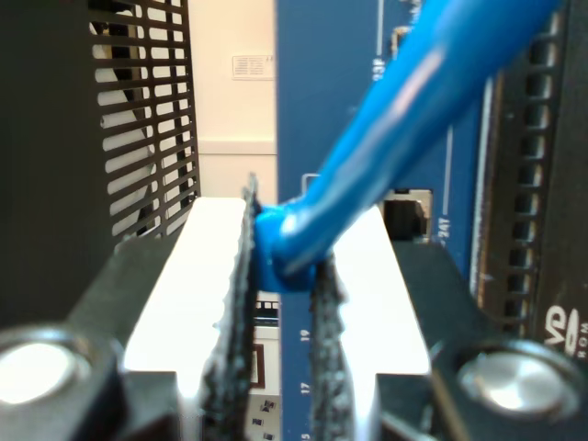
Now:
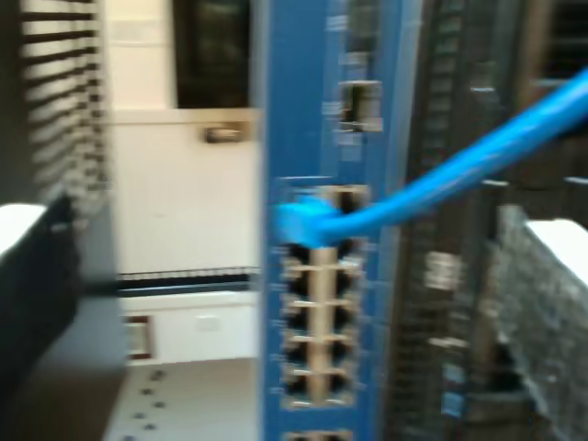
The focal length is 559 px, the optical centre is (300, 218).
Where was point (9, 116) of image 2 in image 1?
[59, 113]
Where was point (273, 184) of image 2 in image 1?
[286, 175]
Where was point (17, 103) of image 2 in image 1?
[71, 101]
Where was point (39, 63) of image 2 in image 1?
[105, 64]
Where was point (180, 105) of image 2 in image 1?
hidden
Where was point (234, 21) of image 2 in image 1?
hidden
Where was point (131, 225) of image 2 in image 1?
hidden
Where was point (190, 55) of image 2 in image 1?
hidden
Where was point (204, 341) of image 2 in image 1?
hidden
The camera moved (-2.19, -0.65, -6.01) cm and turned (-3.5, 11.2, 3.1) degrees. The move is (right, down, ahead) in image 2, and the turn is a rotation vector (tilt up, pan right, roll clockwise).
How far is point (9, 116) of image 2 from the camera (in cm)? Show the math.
Match in image 1: (59, 113)
Lens distortion: small
Without the rotation = (59, 113) rotated by (3.5, -11.2, -3.1) degrees = (-97, 81)
Parallax in x = -97 − 9 = -106 px
Pixels from centre = -97 − 300 = -397 px
Depth = (focal length × move right − pixels from centre × move ahead) ÷ parallax = (559 × (-2.19) − (-397) × (-6.01)) ÷ (-106) = (-1224.21 − 2385.97) ÷ (-106) = -3610.18 ÷ (-106) = 34.1 cm
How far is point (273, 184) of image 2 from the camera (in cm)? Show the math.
Match in image 1: (286, 175)
Lens distortion: small
Without the rotation = (286, 175) rotated by (3.5, -11.2, -3.1) degrees = (171, 143)
Parallax in x = 171 − 273 = -102 px
Pixels from centre = 171 − 300 = -129 px
Depth = (focal length × move right − pixels from centre × move ahead) ÷ parallax = (559 × (-2.19) − (-129) × (-6.01)) ÷ (-102) = (-1224.21 − 775.29) ÷ (-102) = -1999.5 ÷ (-102) = 19.6 cm
